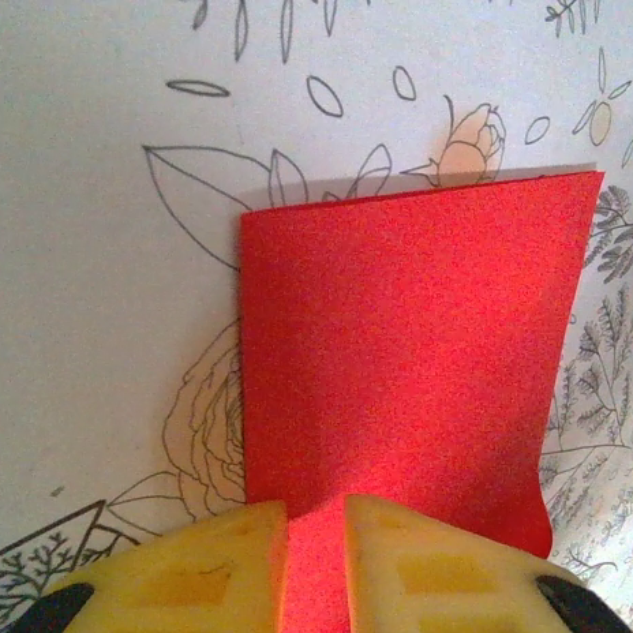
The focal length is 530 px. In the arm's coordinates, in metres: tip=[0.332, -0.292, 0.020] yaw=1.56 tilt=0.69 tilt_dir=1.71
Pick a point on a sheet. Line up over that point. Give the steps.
Sheet: at (408, 355)
Going straight down, the gripper lands at: (305, 515)
Offset right in the picture ≈ 0.024 m
Offset up in the picture ≈ 0.025 m
Picture right, in the arm's axes = (cos(yaw), sin(yaw)) = (cos(1.56), sin(1.56)) = (0.011, 1.000)
Picture up, in the arm's axes = (-sin(yaw), cos(yaw)) = (-1.000, 0.011)
Move = offset right × picture right + offset up × picture up = 0.024 × (0.011, 1.000) + 0.025 × (-1.000, 0.011) = (-0.025, 0.024) m
Goal = tip + move = (0.332, -0.292) + (-0.025, 0.024) = (0.307, -0.268) m
Distance to move = √((-0.025)² + 0.024²) = 0.035 m
Lined up to begin with (within 0.02 m)? 0.035 ≥ 0.02, so no
